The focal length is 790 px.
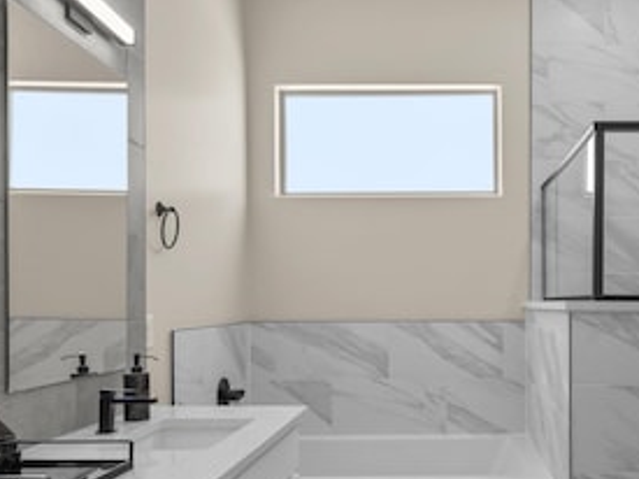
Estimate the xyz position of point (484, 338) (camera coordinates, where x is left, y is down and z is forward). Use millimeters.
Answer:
(-904, 538, 4207)

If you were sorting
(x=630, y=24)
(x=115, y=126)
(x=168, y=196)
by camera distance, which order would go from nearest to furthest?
(x=115, y=126) → (x=168, y=196) → (x=630, y=24)

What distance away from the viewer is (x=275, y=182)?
4491 mm

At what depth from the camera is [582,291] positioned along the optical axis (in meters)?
3.14

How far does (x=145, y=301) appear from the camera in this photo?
2.96 metres

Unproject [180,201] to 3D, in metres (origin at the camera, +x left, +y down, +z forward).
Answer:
(0.54, -0.15, 3.36)

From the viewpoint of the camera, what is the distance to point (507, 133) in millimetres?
4291

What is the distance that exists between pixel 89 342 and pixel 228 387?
1.34 m

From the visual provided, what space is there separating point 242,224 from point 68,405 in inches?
81.3

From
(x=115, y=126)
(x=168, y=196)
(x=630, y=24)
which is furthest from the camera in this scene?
(x=630, y=24)

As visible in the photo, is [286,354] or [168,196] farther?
[286,354]

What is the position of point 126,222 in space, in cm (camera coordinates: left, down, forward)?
(62, -5, 279)

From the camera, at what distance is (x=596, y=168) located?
9.94 ft

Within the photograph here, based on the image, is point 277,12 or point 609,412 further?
point 277,12

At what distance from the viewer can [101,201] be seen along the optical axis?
2591mm

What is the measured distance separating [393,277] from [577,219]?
49.4 inches

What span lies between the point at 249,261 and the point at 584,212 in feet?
6.35

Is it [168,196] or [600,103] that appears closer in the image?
[168,196]

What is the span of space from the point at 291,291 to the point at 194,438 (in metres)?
1.95

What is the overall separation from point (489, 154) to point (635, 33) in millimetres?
1034

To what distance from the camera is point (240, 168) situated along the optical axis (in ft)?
14.2

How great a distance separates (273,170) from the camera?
14.7 ft

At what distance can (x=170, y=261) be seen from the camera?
10.6ft
